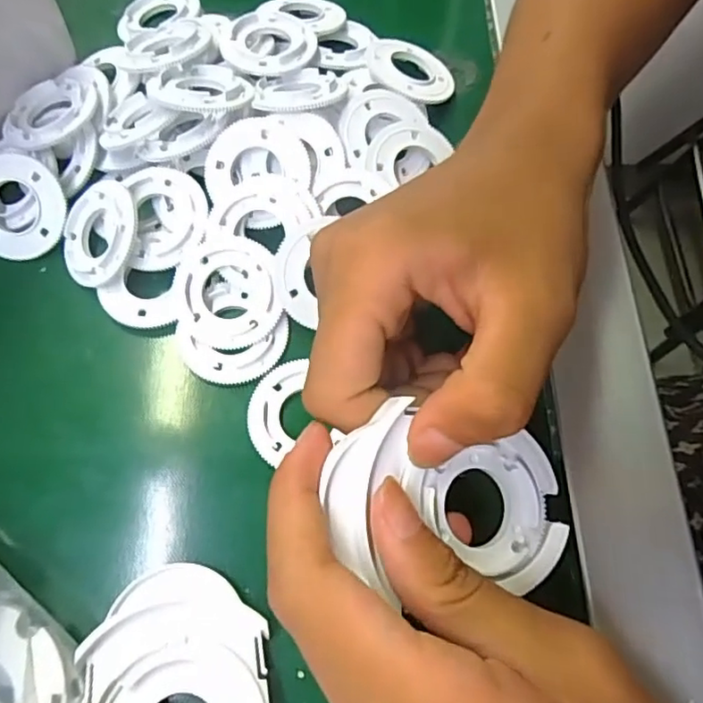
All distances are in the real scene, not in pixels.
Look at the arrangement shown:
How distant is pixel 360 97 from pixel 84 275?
139mm

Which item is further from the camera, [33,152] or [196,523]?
[33,152]

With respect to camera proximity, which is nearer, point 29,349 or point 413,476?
point 413,476

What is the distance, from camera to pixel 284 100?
239 mm

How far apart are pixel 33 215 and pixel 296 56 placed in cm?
13.5

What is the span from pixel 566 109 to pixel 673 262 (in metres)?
1.27

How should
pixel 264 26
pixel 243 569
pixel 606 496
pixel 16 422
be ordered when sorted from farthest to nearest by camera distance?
pixel 264 26 → pixel 606 496 → pixel 16 422 → pixel 243 569

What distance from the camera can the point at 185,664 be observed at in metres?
0.18

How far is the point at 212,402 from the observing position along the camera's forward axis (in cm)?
22.1

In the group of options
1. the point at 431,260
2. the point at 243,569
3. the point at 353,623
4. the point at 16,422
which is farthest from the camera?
the point at 16,422

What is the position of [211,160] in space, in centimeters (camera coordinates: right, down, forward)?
(-5.8, -7.9, 23.6)

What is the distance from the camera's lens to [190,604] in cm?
18.9

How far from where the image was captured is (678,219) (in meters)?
1.29

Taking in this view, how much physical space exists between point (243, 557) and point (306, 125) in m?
0.17

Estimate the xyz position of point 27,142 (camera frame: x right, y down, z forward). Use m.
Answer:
(-0.137, -0.088, 0.233)

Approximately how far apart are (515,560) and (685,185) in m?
1.33

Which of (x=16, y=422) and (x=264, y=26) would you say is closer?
(x=16, y=422)

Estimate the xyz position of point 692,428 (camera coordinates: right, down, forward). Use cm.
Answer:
(19.8, 4.4, 36.2)

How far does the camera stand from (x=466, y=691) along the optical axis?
0.378 ft

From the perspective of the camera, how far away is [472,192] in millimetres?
168

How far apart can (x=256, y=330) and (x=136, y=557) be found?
0.301 feet

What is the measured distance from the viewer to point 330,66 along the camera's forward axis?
0.27 meters

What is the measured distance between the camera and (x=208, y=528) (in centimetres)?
20.5
